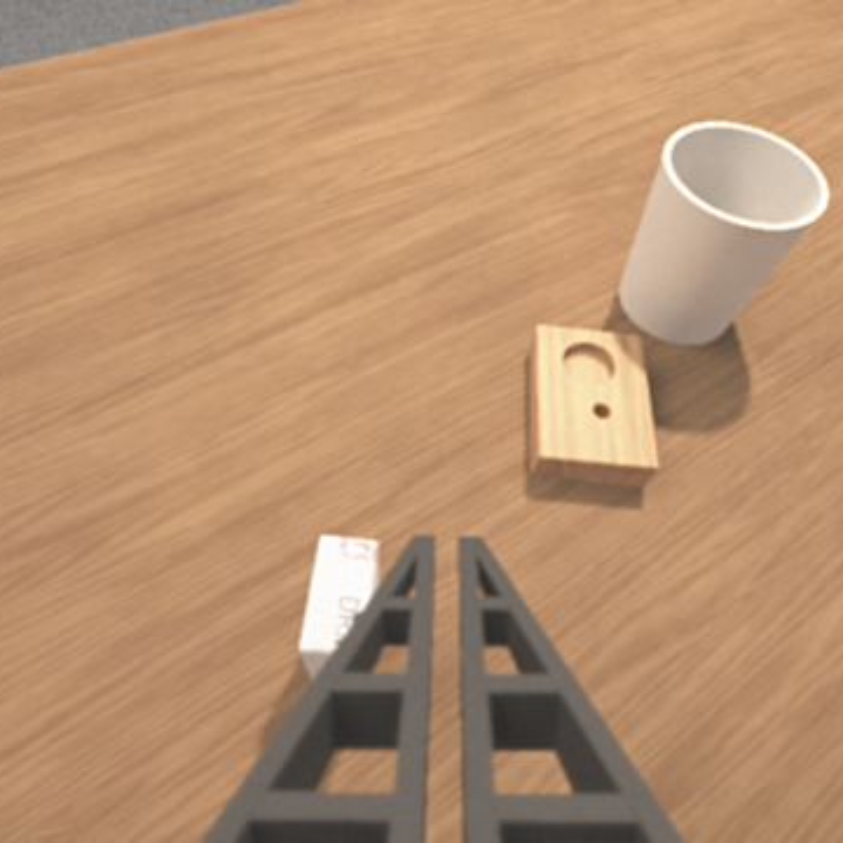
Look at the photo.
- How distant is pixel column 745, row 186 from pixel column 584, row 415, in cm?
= 13.5
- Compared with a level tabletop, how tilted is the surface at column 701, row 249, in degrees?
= 86
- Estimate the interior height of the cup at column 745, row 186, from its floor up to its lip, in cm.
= 7.2
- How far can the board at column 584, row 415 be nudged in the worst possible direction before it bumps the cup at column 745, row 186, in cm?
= 1.9
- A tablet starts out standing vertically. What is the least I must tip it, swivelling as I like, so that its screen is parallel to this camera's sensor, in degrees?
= 57
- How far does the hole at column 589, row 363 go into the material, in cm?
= 0.6
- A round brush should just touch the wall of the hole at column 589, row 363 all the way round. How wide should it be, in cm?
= 2.3
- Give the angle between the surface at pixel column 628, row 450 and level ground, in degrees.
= 0
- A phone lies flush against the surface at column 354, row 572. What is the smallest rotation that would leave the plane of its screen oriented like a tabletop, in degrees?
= 0
